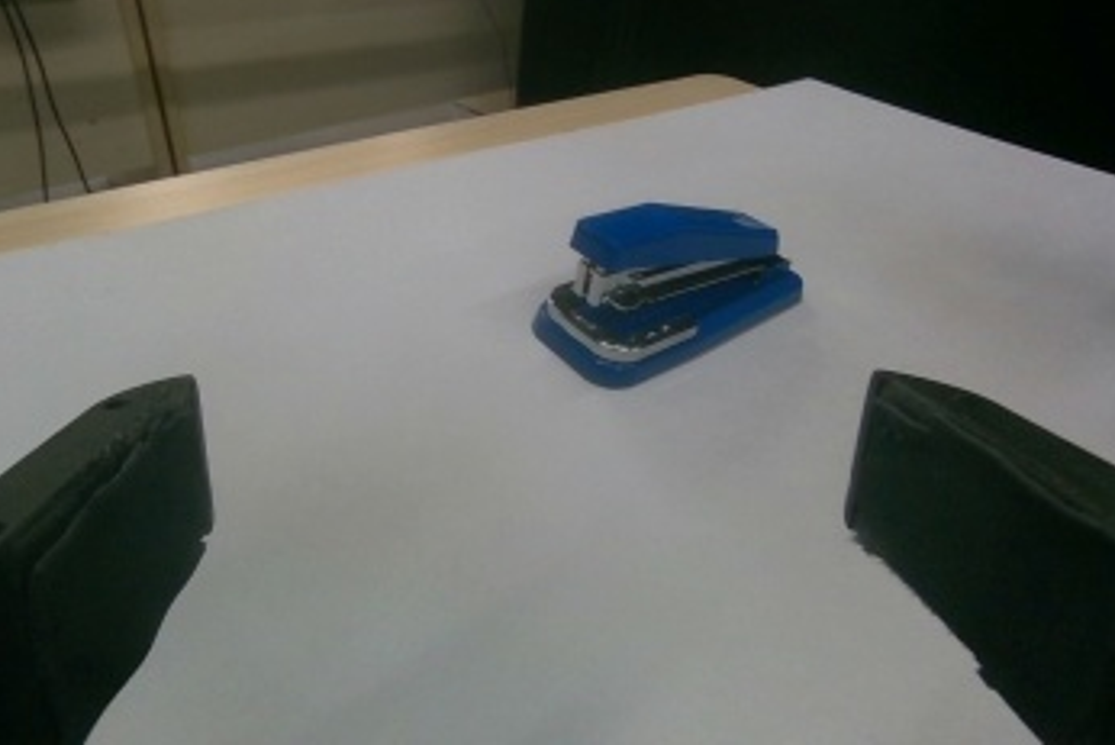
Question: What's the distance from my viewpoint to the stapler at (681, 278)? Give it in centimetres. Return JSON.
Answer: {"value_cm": 30.1}

